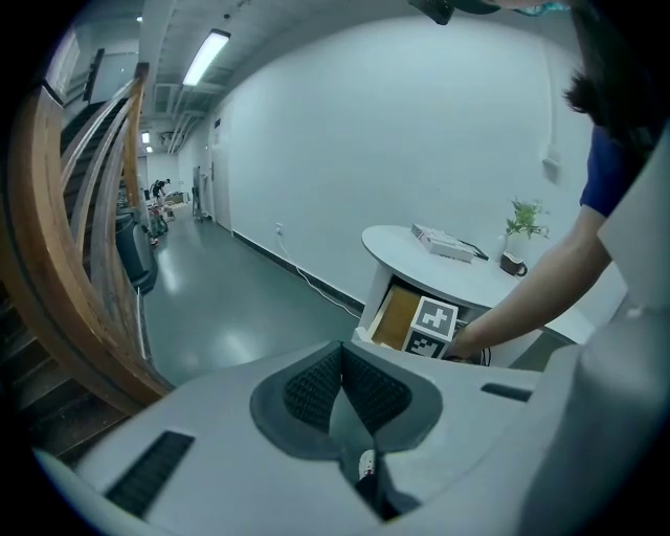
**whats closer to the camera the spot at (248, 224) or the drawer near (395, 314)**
drawer near (395, 314)

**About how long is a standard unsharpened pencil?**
A standard unsharpened pencil is about 19 centimetres long.

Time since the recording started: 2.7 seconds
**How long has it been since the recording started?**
2.7 seconds

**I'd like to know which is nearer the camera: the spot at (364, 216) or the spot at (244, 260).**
spot at (364, 216)

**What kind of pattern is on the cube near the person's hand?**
Black and white square marker patterns

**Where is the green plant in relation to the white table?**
The green plant is on top of the white table, towards the back near the wall.

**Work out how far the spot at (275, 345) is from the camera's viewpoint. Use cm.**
87.8

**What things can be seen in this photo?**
There is a white table with an open drawer, a green plant, a dark cup, a patterned cube, a person's arm, a wooden stair railing, a hallway and a gripper.

